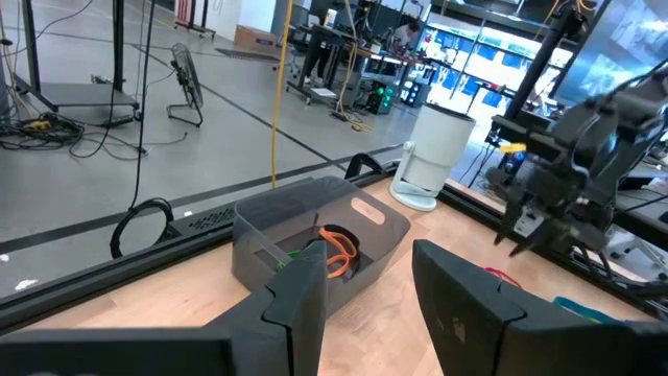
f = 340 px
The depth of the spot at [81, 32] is 4.05 m.
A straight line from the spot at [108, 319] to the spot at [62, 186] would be 1.83 m long.
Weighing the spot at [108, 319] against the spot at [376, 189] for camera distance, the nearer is the spot at [108, 319].
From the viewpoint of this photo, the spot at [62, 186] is 1.68 m away.
